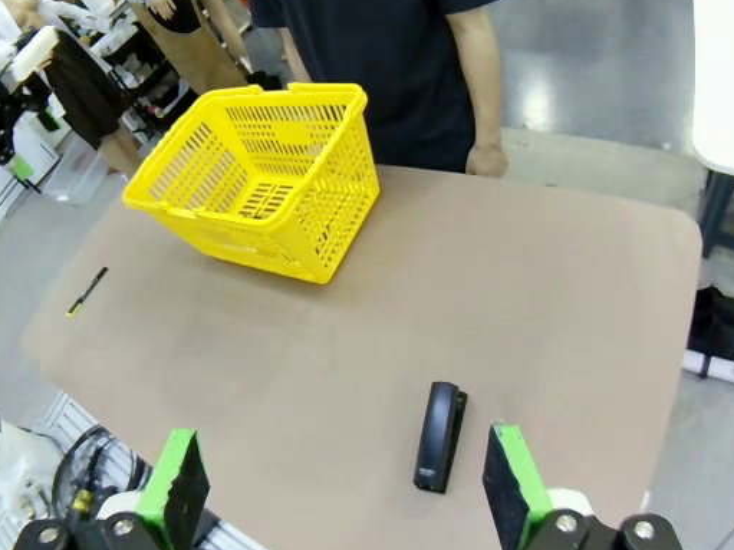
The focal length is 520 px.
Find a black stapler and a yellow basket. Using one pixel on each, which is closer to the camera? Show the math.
Black stapler: pixel (446, 399), depth ≈ 53.7 cm
Yellow basket: pixel (263, 177), depth ≈ 94.7 cm
Depths: 53.7 < 94.7
Closer to the camera: black stapler
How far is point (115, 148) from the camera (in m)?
2.442
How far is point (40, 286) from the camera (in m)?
2.860
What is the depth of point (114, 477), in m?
0.896
